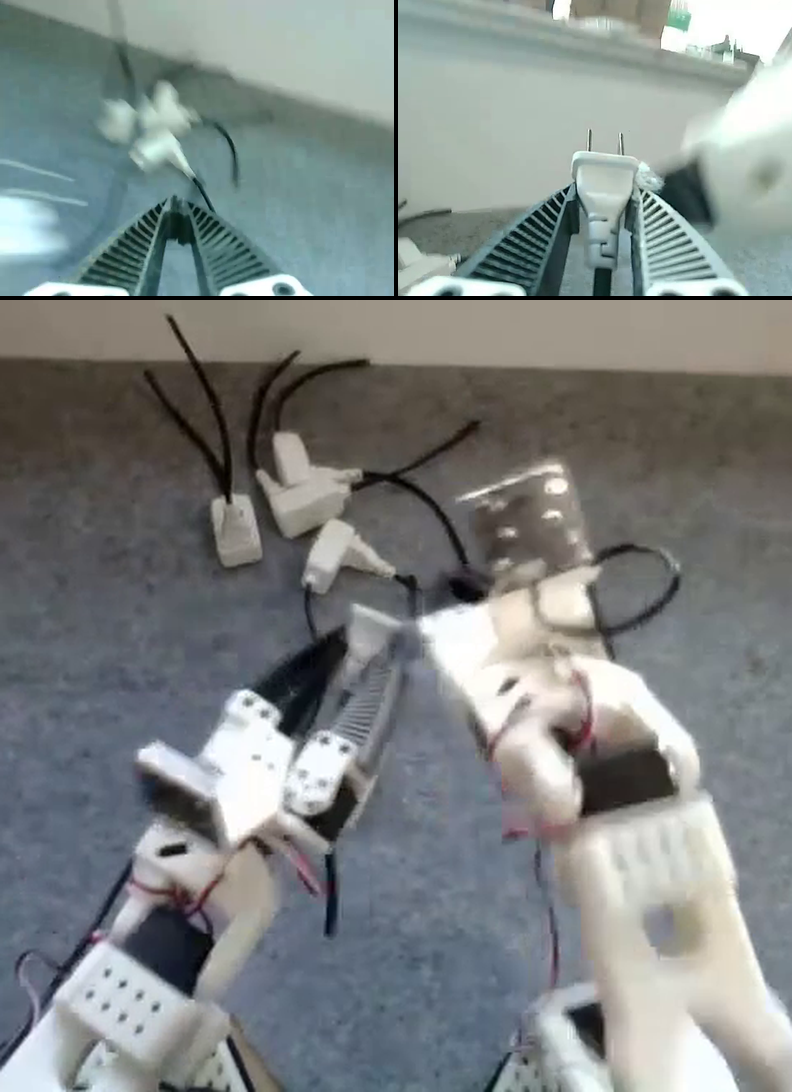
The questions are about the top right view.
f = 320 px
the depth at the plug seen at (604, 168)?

12.0 centimetres.

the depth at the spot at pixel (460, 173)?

45.7 centimetres.

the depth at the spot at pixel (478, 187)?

47.6 centimetres.

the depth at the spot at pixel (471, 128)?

44.4 centimetres.

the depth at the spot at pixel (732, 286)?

7.5 centimetres.

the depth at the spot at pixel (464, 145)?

44.8 centimetres.

